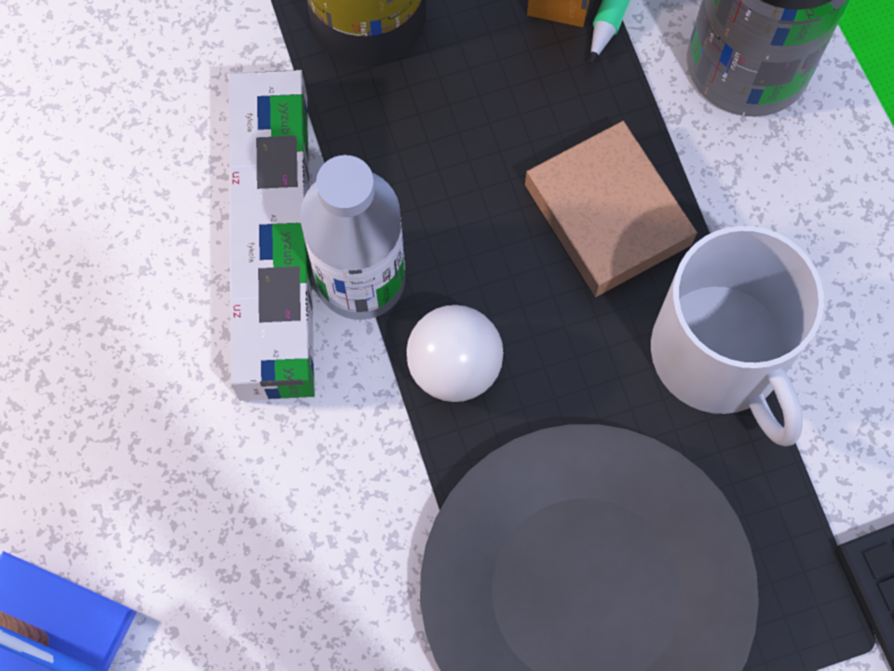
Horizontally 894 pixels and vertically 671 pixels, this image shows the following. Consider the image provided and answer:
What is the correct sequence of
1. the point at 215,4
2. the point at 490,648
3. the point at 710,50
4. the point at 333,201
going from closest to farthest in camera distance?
the point at 333,201
the point at 490,648
the point at 710,50
the point at 215,4

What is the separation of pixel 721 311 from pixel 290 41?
12.93 inches

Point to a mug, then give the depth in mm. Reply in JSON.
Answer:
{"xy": [739, 320], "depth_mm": 917}

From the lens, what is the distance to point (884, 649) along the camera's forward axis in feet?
2.80

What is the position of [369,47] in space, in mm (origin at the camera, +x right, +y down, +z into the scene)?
(-49, -182, 951)

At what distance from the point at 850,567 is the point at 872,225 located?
0.22 m

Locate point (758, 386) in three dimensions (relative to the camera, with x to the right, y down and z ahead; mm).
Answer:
(176, 29, 851)

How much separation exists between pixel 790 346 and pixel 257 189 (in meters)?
0.33

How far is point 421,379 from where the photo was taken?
87.1cm

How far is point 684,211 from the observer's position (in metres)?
0.94

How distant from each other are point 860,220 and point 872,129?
64mm

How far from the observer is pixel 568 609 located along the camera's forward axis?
2.835ft

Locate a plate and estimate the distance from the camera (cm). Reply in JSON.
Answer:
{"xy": [588, 561], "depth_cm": 87.2}

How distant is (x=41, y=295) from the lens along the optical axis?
928 mm

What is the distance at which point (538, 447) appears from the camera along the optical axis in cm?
88.0

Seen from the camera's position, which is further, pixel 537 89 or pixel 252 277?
pixel 537 89

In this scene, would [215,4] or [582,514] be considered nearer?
[582,514]

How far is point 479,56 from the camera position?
976 millimetres

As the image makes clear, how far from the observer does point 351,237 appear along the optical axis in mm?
811
